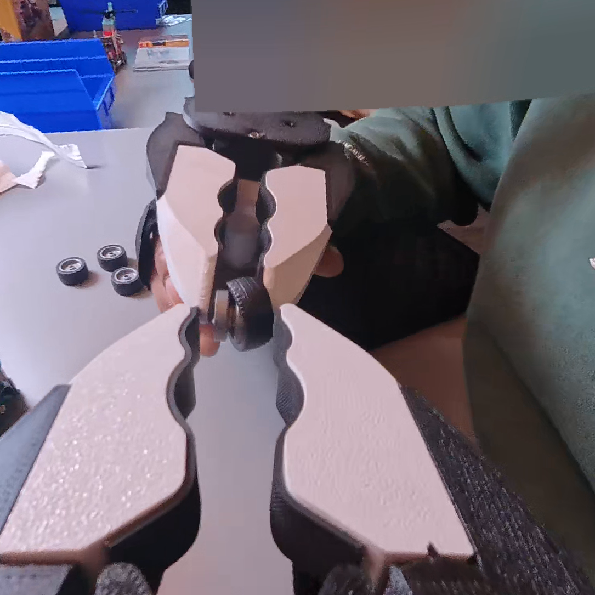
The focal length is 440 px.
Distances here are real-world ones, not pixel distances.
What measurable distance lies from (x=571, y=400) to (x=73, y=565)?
21.7 cm

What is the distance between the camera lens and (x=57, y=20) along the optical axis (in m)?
1.391

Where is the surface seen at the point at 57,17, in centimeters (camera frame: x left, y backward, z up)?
(78.2, -141.5, 88.6)

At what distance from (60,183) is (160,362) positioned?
0.460 m

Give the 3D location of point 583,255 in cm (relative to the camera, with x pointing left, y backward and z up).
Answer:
(-12.3, -21.8, 1.6)

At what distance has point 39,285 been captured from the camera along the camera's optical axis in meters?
0.332

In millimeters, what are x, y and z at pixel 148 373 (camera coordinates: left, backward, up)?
(34, -92, -17)

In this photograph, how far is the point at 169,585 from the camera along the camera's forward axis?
0.177 meters

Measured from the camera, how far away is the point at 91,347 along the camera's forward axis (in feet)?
0.933

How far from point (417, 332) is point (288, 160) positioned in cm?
16.3

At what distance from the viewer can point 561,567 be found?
65mm

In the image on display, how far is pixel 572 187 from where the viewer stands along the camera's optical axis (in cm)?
22.6

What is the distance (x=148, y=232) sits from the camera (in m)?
0.188

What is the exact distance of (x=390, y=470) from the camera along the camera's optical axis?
7.6cm

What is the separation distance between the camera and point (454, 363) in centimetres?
29.8
